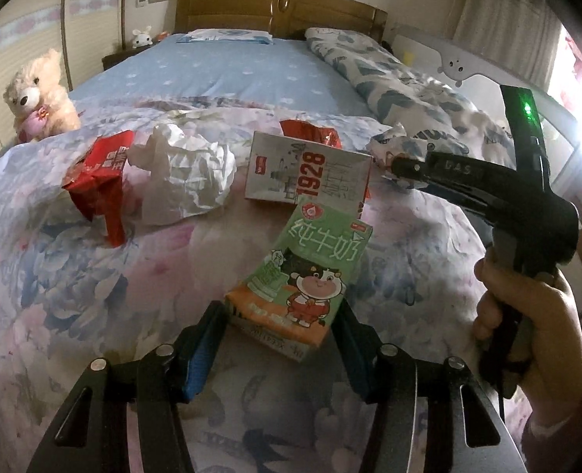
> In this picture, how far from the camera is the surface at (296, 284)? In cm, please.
10.3
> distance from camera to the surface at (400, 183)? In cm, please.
22.7
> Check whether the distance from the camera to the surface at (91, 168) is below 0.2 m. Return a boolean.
True
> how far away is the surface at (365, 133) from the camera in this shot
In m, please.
0.301
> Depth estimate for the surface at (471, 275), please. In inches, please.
7.0
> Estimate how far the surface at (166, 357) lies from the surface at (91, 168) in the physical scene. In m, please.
0.124
